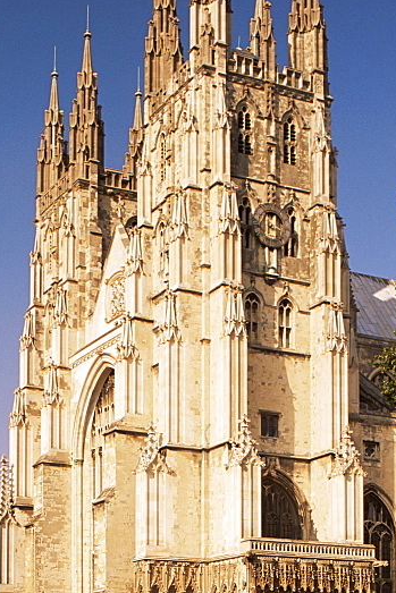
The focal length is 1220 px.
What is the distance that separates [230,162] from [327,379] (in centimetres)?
1177

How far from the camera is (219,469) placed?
179 ft

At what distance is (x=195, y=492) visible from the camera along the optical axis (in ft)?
181

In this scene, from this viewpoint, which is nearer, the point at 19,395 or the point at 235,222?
the point at 235,222

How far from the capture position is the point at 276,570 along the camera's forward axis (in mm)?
51111

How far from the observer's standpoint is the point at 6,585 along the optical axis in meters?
67.1

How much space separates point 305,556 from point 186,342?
448 inches

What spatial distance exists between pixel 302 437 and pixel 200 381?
6017mm

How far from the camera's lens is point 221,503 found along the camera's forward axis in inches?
2136

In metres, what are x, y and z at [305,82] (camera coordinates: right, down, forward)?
(5.73, -11.40, 66.12)

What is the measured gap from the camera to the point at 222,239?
57089 mm

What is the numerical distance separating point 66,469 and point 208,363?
48.1 feet

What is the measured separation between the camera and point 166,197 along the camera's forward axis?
62.1m

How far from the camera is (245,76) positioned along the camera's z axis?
6349 cm

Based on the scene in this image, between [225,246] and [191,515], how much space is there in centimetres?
1255

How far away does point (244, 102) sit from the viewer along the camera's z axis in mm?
63266

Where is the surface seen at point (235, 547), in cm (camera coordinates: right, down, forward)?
(162, 1080, 5203)

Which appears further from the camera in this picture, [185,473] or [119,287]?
[119,287]

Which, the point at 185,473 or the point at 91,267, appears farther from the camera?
the point at 91,267

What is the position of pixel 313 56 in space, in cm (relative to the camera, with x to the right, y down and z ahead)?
(619, -1286, 6661)

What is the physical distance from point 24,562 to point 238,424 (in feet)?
68.1
